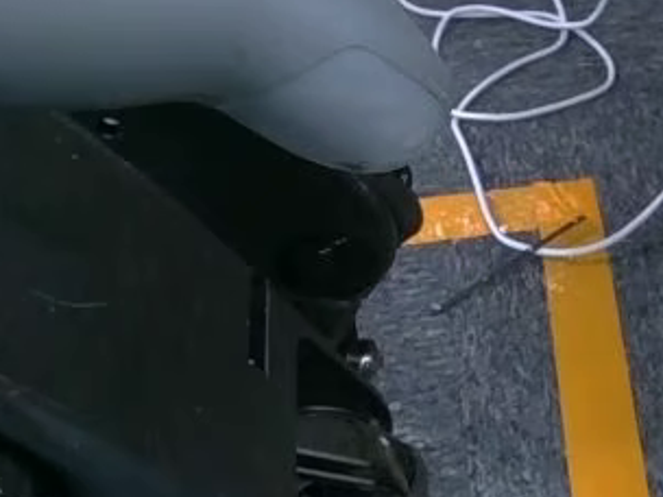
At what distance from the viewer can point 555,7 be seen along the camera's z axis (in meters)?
1.132

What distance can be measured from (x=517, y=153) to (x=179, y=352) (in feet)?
2.558

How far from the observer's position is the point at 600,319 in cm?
82.8

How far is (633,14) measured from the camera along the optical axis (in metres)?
1.095

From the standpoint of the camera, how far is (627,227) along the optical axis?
2.890ft

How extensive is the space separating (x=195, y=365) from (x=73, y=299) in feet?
0.137

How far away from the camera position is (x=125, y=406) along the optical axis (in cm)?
22.8

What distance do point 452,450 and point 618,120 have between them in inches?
16.70

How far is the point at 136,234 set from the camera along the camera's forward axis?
0.856 ft

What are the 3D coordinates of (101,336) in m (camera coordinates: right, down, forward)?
(-0.054, 0.022, 0.231)

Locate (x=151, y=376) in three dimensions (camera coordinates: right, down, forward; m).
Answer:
(-0.044, 0.032, 0.240)

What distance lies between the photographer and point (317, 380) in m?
0.322

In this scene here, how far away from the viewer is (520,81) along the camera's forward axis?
1.060 meters

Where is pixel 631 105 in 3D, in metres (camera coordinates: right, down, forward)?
(0.324, -0.154, 0.997)

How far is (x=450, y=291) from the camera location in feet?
2.907

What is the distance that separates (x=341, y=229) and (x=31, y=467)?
0.754ft
